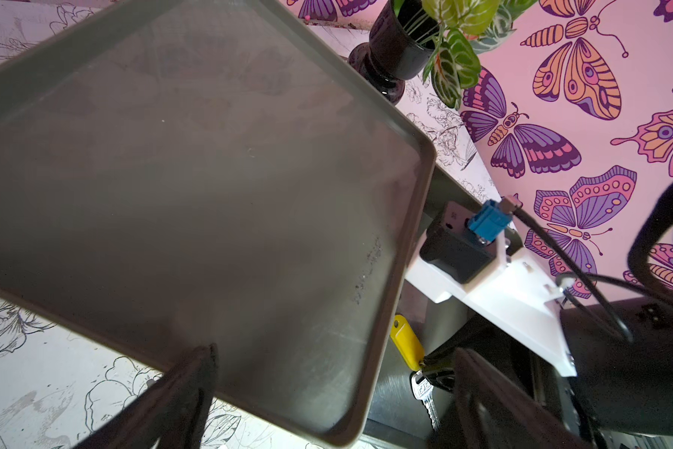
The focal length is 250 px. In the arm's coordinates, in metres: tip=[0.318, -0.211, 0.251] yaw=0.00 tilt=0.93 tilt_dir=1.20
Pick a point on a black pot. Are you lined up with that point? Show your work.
Black pot: at (389, 60)
Where the gripper would land if lowered straight down: (306, 354)
Error right in the picture ≈ 0.126 m
Error up in the picture ≈ 0.329 m
Picture right, in the arm's axes = (cos(yaw), sin(yaw)) = (cos(0.00), sin(0.00)) = (1.000, 0.000)
Picture up, in the arm's axes = (-sin(yaw), cos(yaw)) = (0.000, 1.000)
Move = error right × picture right + error up × picture up = 0.126 × (1.000, 0.000) + 0.329 × (0.000, 1.000) = (0.126, 0.329) m
Target = tip + move = (0.318, -0.211) + (0.126, 0.329) = (0.444, 0.118) m
Length of the move = √(0.126² + 0.329²) = 0.352 m
Lined up (within 0.02 m)? 0.352 ≥ 0.02, so no
